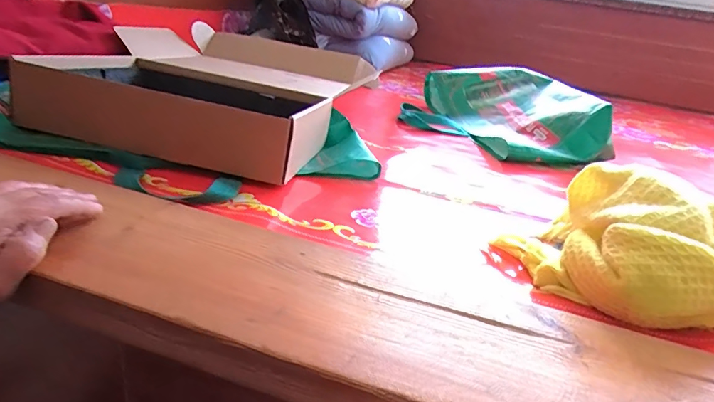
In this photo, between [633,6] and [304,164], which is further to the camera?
[633,6]

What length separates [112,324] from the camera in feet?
0.985

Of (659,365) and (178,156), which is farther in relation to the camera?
(178,156)

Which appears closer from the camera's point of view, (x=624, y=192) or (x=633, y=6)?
(x=624, y=192)

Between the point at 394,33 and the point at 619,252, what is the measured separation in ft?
4.629

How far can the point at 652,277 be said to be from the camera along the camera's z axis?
349 millimetres

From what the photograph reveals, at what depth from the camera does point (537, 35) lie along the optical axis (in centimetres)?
177.2

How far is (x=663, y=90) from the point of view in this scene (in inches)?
73.55

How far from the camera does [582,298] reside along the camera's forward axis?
1.348ft

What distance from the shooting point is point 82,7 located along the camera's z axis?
0.731 m

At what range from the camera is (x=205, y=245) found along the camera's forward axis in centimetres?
37.0

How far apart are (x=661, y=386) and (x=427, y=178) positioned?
1.526ft

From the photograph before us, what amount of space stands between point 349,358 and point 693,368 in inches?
9.65

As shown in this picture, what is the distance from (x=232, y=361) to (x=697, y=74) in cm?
217.6

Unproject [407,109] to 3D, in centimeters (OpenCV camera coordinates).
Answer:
(11.5, -21.1, 103.2)

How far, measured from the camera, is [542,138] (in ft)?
3.154

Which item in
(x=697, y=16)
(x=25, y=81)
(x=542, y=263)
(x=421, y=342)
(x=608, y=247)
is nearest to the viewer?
(x=421, y=342)

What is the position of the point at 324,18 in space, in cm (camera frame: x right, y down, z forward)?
(-10.7, -60.5, 149.8)

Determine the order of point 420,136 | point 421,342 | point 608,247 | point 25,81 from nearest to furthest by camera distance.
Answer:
point 421,342 < point 608,247 < point 25,81 < point 420,136

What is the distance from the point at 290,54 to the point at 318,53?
6.4cm

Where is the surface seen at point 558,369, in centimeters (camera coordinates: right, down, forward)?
(13.5, 11.2, 29.9)

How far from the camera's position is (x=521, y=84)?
115.1 cm

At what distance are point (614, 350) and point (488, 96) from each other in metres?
0.922
